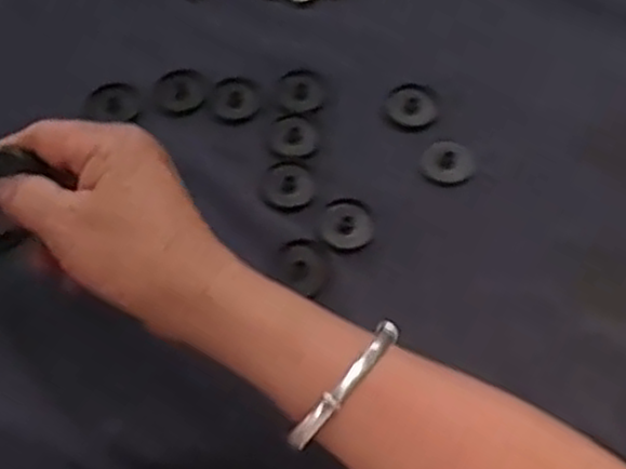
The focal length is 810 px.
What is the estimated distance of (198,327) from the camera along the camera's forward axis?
1.092 ft

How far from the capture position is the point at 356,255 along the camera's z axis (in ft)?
1.475

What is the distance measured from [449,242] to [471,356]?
7.1 centimetres

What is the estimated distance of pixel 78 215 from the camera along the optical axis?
32.7 cm

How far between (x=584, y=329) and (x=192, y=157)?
246mm

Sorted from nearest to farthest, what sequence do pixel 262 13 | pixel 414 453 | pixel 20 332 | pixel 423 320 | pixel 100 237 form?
pixel 414 453, pixel 100 237, pixel 423 320, pixel 20 332, pixel 262 13

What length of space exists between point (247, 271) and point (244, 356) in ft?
0.116

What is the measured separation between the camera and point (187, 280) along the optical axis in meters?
0.328

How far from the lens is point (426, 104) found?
507mm

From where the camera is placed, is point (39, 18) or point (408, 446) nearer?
point (408, 446)

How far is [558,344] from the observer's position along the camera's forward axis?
0.407 metres

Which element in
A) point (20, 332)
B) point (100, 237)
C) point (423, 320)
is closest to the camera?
point (100, 237)

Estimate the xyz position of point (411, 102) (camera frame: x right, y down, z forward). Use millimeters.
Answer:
(62, -83, 507)

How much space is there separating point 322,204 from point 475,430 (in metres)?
0.207

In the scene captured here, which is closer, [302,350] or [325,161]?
[302,350]

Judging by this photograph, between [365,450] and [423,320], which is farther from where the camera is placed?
[423,320]

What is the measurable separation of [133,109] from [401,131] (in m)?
0.168

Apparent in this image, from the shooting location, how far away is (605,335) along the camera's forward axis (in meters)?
0.412

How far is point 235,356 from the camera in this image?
34.0cm

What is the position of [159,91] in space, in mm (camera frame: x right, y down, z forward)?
(-97, -91, 521)

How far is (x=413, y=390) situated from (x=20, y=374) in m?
0.256

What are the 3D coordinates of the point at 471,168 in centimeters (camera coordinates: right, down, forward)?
(9.4, -3.9, 47.9)

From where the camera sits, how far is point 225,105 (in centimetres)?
51.5
